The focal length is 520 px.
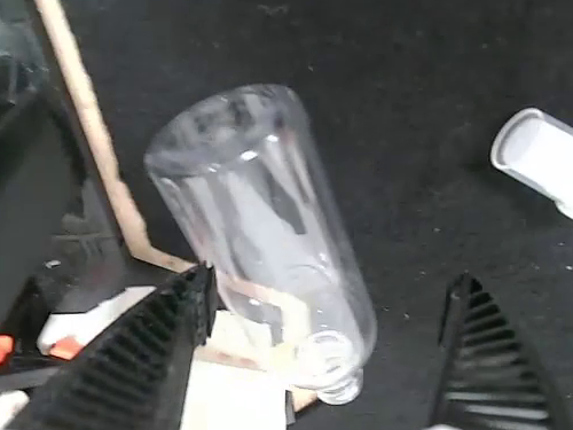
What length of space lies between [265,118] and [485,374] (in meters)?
0.08

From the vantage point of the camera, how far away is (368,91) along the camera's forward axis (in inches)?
5.67

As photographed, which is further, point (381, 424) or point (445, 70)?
point (381, 424)

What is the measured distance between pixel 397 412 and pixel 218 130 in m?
0.15

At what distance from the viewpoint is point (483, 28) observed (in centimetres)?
13.4

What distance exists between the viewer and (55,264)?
185 millimetres

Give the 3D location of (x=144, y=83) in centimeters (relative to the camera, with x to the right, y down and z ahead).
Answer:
(-4.0, -3.7, 14.4)

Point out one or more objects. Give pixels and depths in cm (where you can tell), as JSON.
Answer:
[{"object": "uncapped clear bottle", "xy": [263, 231]}, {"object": "thin tan strip", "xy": [79, 104], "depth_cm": 14.9}]

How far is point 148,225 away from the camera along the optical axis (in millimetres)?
174

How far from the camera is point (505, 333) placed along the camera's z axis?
104 mm

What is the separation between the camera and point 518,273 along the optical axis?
18.1cm

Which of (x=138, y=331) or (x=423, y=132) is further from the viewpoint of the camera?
(x=423, y=132)

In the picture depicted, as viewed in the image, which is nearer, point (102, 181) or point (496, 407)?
point (496, 407)

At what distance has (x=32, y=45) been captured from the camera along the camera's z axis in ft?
0.45

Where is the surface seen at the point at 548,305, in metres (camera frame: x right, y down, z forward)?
(0.092, 0.032, 0.190)

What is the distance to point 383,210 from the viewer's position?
0.17 m

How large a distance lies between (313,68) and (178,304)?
72 millimetres

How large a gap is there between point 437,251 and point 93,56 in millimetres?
123
